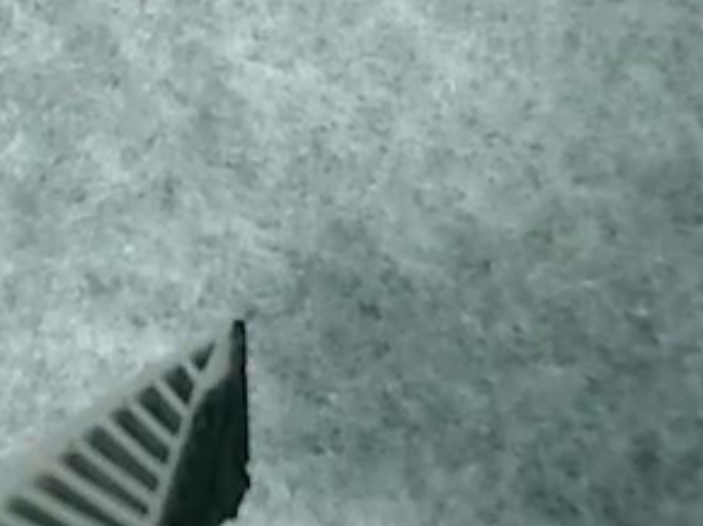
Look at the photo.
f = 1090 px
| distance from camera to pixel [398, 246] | 15 cm |
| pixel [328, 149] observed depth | 15 cm |
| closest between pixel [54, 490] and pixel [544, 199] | pixel [54, 490] |
